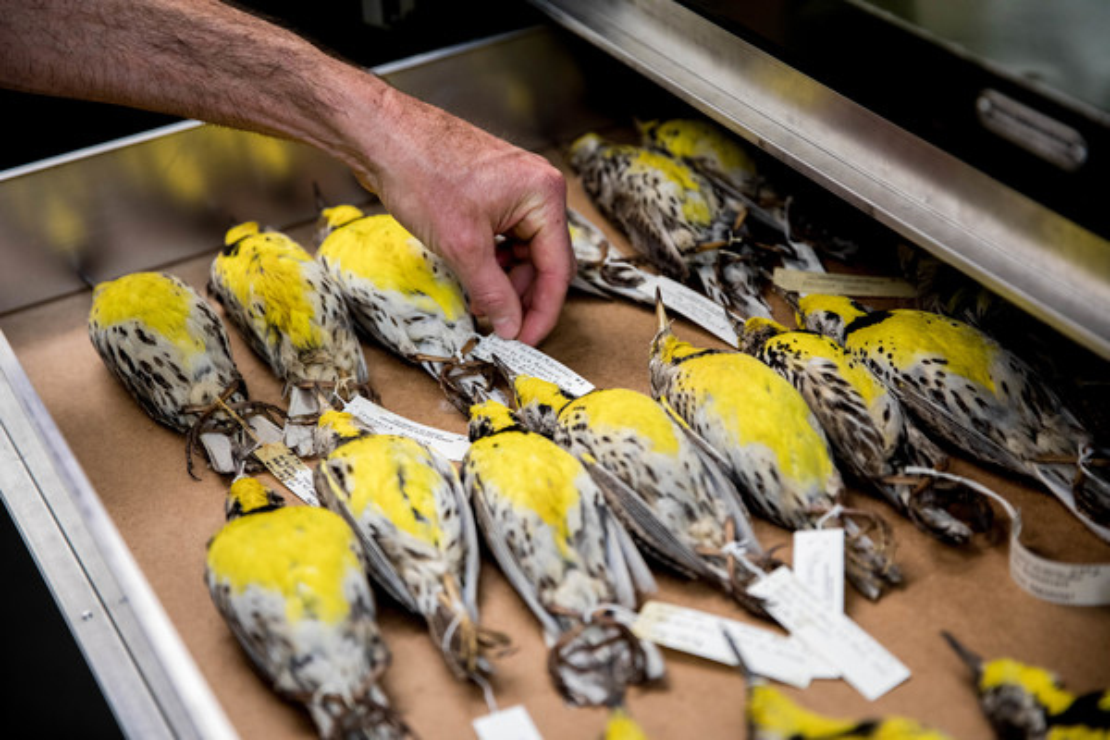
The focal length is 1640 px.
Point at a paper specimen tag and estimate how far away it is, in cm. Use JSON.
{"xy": [716, 648], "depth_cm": 59.7}
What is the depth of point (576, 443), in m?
0.65
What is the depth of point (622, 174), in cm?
83.5
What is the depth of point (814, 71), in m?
0.67
